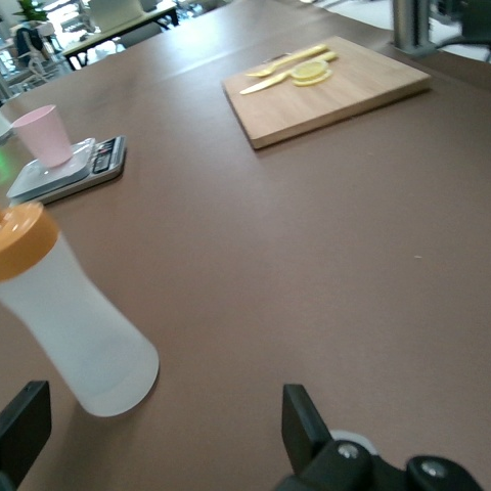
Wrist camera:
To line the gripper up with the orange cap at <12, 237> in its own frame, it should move 8 cm to the left and 6 cm up.
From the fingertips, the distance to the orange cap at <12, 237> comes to 11 cm.
